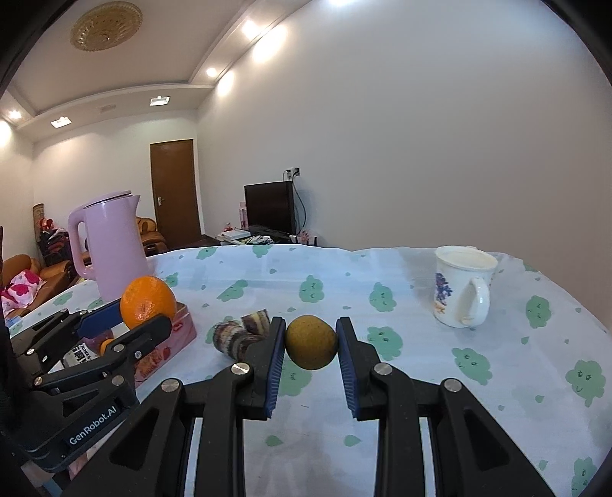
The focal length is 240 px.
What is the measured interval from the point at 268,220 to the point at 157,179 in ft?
9.736

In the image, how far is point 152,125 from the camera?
3060 mm

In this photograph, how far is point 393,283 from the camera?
384 millimetres

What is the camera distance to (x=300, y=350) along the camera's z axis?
10.4 centimetres

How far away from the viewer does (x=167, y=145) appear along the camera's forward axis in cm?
337.7

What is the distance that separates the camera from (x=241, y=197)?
2686 millimetres

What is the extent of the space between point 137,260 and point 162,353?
269 mm

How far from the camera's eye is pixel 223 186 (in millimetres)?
3048

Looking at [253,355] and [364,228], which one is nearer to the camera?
[253,355]

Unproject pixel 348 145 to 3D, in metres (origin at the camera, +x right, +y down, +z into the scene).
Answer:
(0.261, -0.791, 1.422)

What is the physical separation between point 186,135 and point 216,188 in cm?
163.0

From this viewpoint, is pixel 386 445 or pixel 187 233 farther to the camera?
pixel 187 233

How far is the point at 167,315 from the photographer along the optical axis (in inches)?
5.57

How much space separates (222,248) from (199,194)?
166.02 inches

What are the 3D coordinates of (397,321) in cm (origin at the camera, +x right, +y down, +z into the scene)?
(12.4, 8.2, 30.7)

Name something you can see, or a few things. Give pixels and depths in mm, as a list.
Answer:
- pink-sided box (168, 348): 241 mm
- small yellow-brown fruit (311, 342): 103 mm

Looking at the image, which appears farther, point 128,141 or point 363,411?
point 128,141

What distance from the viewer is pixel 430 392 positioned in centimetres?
6.6
